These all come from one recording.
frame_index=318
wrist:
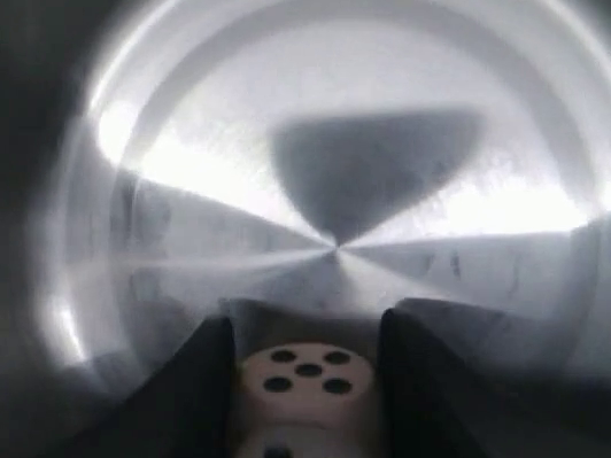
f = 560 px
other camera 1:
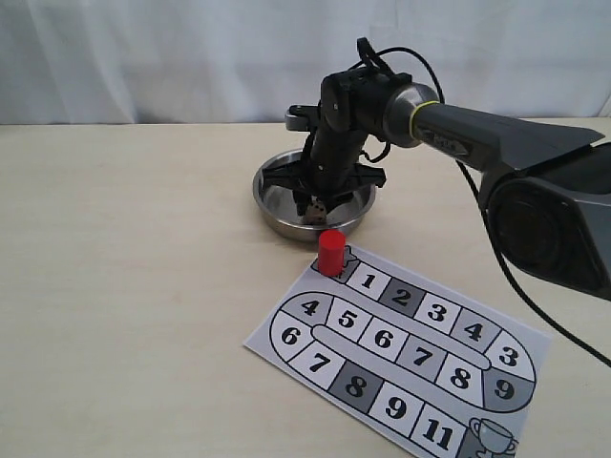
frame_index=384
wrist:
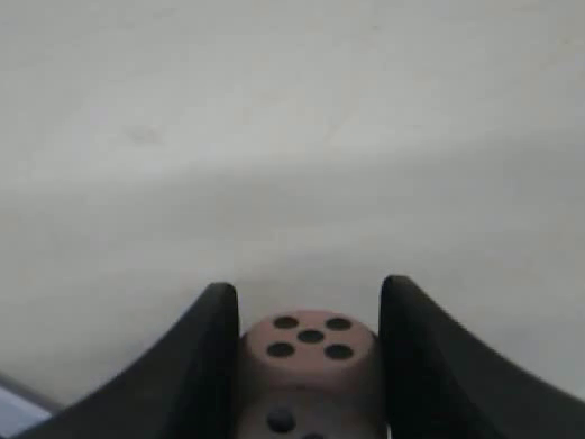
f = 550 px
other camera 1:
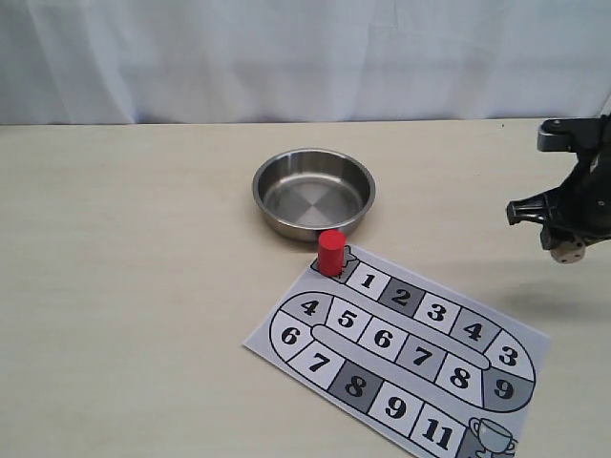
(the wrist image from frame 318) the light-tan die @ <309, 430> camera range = 10.2 cm
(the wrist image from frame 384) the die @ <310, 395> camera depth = 10.3 cm
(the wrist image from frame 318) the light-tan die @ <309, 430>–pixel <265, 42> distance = 8.6 cm
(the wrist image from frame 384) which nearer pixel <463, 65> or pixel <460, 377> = Pixel <460, 377>
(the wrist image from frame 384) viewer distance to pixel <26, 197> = 19.0 cm
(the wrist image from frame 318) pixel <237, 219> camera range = 13.6 cm
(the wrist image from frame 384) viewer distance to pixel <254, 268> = 19.9 cm
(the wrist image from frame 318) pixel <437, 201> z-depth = 13.3 cm
